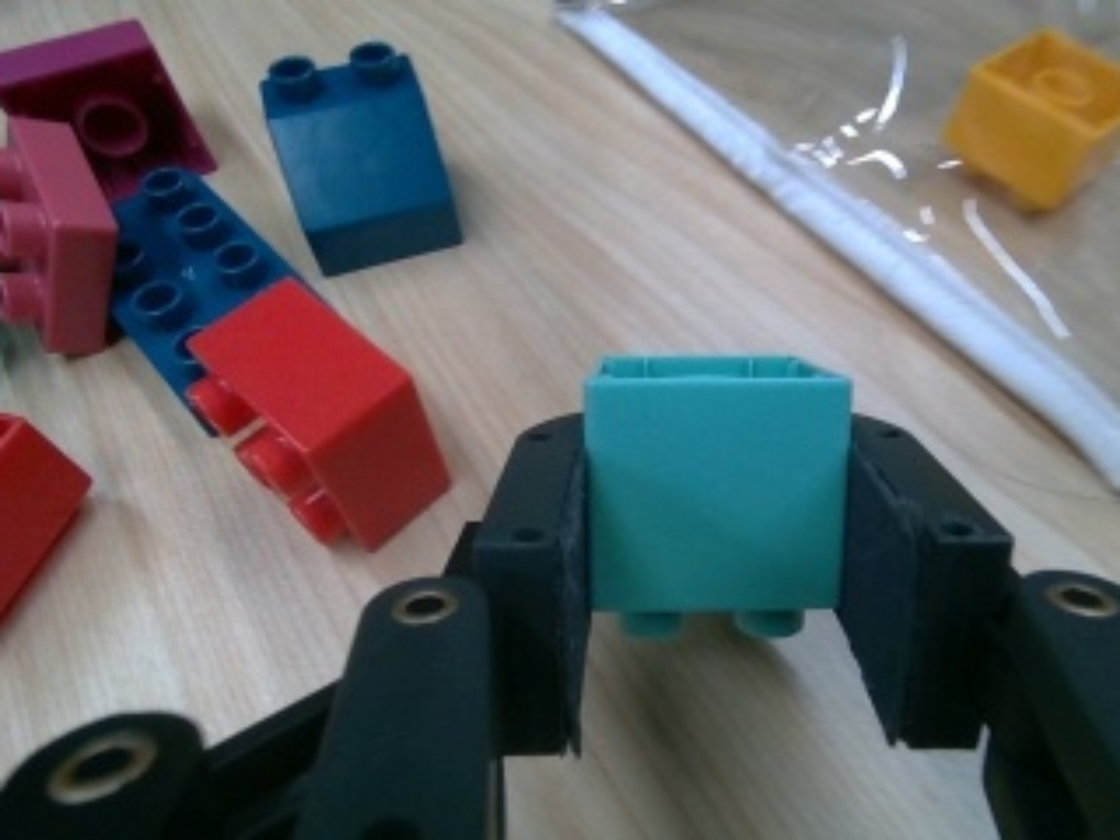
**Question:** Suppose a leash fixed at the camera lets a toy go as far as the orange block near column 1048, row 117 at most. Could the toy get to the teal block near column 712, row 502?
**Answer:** Yes.

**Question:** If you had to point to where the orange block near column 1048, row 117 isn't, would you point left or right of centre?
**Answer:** Left.

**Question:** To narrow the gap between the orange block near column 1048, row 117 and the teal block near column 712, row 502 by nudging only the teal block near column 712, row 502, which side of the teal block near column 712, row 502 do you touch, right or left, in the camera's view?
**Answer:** Left.

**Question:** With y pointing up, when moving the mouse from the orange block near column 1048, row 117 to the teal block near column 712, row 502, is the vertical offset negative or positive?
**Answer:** Negative.

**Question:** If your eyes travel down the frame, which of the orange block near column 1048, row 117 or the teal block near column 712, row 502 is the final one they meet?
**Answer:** The teal block.

